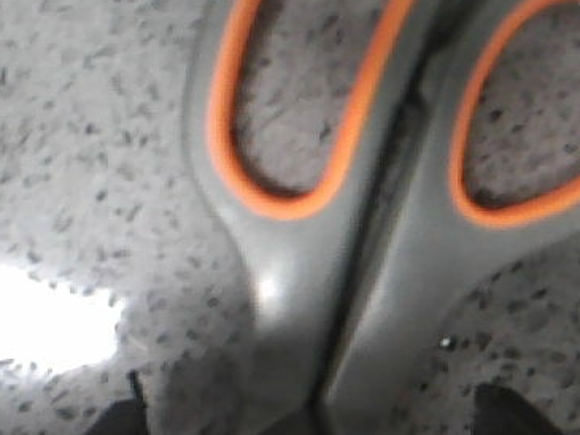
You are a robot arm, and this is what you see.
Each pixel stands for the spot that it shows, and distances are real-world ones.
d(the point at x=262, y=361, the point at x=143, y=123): 44 millimeters.
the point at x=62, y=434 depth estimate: 133 millimeters.
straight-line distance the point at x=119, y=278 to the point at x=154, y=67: 36 millimeters.
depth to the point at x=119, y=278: 133 millimeters.
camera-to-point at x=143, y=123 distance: 132 millimeters.
